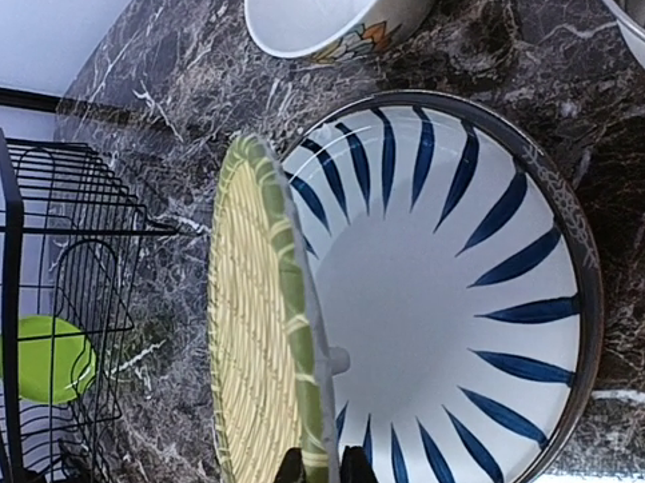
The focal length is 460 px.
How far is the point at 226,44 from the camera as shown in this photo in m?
0.358

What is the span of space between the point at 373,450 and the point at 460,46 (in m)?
0.207

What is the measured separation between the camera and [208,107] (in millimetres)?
371

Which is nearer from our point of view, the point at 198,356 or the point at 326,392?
the point at 326,392

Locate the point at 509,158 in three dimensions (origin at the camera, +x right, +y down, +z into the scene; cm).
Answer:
(7.1, -3.2, 16.2)

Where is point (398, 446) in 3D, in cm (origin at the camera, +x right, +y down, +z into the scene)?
(3.6, 9.8, 20.2)

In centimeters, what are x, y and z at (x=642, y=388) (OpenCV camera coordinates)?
(12.7, 5.9, 14.4)

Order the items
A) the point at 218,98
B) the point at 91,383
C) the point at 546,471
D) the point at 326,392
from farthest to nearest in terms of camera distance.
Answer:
the point at 91,383
the point at 218,98
the point at 546,471
the point at 326,392

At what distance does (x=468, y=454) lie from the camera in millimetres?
175

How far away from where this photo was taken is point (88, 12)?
1.968ft

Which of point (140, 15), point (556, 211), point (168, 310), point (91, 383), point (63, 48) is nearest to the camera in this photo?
point (556, 211)

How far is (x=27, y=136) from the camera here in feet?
2.708

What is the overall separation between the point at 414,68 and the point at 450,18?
34mm

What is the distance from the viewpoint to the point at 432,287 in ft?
0.644

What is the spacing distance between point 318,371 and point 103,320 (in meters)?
0.548

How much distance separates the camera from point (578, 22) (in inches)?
6.48

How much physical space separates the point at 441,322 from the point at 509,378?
3.9 centimetres

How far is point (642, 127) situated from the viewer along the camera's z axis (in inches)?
5.84

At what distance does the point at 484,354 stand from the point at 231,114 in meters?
0.262

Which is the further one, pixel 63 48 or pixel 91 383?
pixel 63 48

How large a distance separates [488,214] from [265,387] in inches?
4.47

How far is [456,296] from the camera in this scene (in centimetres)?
18.8

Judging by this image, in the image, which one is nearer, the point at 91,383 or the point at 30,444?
the point at 91,383
